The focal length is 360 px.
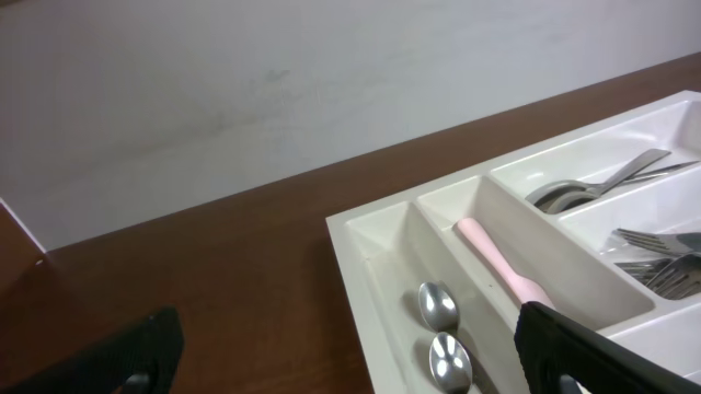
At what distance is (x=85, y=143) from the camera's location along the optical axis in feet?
1.876

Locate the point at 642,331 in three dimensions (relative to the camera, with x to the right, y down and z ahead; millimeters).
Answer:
(162, 74, 196)

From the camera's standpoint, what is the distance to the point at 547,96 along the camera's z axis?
1.991ft

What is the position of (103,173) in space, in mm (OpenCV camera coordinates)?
(-419, -41, 595)

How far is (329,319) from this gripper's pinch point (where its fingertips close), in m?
0.244

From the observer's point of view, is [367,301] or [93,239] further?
[93,239]

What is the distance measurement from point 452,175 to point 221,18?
403mm

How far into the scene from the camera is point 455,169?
490 millimetres

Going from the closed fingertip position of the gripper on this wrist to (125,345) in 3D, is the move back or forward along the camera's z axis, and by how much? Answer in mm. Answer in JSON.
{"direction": "back", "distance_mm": 23}

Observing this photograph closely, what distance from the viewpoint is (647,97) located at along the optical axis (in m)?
0.512

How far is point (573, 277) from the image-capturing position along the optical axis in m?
0.271

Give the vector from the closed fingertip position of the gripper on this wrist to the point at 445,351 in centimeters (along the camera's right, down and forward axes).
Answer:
(6.2, 6.8, 13.8)

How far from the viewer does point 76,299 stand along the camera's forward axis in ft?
1.554

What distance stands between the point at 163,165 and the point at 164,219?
3.72 inches

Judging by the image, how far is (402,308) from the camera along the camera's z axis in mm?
309

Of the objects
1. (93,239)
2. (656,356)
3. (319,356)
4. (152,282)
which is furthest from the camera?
(93,239)

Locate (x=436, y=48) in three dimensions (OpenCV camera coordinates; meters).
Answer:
(0.133, -0.235, 0.558)

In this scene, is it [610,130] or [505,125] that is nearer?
[610,130]

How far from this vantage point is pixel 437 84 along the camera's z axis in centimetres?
58.1

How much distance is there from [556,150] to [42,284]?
0.738 m

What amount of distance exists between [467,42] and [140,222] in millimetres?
640

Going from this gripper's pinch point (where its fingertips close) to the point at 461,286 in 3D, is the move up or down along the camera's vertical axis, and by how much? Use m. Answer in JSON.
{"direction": "down", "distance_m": 0.035}

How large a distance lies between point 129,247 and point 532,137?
2.094 feet

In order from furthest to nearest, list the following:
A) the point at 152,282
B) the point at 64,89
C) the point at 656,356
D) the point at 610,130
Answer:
the point at 64,89
the point at 152,282
the point at 610,130
the point at 656,356

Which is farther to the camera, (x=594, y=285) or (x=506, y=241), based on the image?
(x=506, y=241)

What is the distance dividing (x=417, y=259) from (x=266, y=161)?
0.356 metres

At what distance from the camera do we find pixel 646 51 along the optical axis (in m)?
0.591
